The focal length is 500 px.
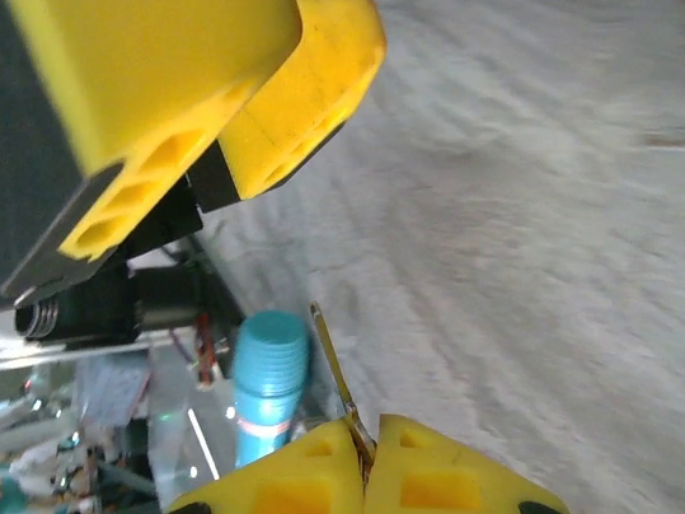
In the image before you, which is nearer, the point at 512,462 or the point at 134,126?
the point at 134,126

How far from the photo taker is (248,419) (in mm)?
297

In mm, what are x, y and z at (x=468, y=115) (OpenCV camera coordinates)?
(46, -51, 179)

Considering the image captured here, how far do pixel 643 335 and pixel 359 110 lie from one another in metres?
0.163

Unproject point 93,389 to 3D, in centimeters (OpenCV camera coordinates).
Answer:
(-40.8, 21.8, 81.9)

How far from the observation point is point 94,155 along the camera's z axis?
0.224 ft

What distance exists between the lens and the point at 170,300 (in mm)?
464

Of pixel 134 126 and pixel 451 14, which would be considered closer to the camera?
pixel 134 126

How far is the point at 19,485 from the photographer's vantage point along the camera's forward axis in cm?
359.0

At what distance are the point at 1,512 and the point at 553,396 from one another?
453.8 centimetres

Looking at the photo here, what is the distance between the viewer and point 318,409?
29.9cm

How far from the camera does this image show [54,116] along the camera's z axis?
0.226ft

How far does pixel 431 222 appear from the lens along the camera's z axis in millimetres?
200

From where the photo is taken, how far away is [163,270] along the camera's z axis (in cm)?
47.5

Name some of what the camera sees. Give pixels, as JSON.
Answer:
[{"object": "key", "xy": [332, 368]}]

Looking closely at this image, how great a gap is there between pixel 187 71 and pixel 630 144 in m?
0.113

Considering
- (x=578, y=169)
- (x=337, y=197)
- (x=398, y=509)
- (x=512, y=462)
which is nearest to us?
(x=398, y=509)
